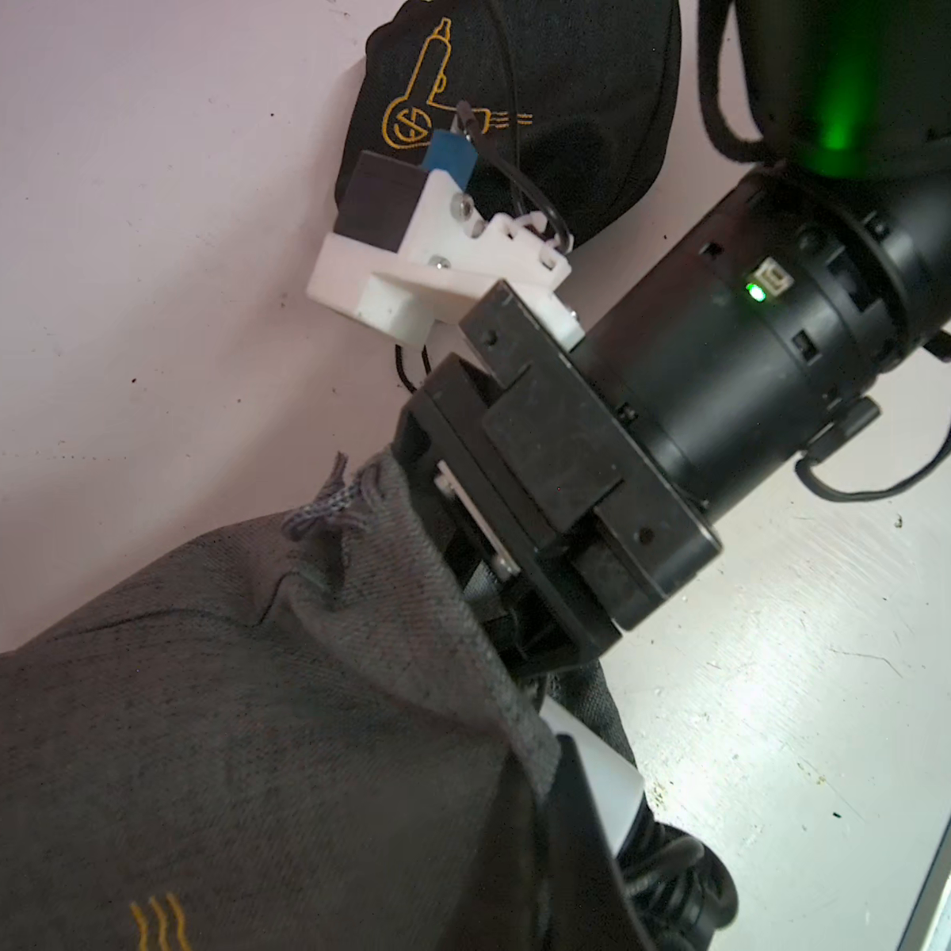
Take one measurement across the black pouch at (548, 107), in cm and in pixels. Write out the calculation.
True size ≈ 15.2 cm
Edges: (364, 76), (670, 128)
Size in pixels = √((670 - 364)² + (128 - 76)²) = 310 px
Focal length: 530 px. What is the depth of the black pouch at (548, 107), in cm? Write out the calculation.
Distance from the camera = focal length · true size / size in pixels = 530 · 15.2 / 310 = 26.0 cm
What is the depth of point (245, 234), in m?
0.294
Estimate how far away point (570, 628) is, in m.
0.112
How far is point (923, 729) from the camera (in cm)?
25.2
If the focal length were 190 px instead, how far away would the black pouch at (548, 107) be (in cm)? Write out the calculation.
Distance from the camera = focal length · true size / size in pixels = 190 · 15.2 / 310 = 9.3 cm
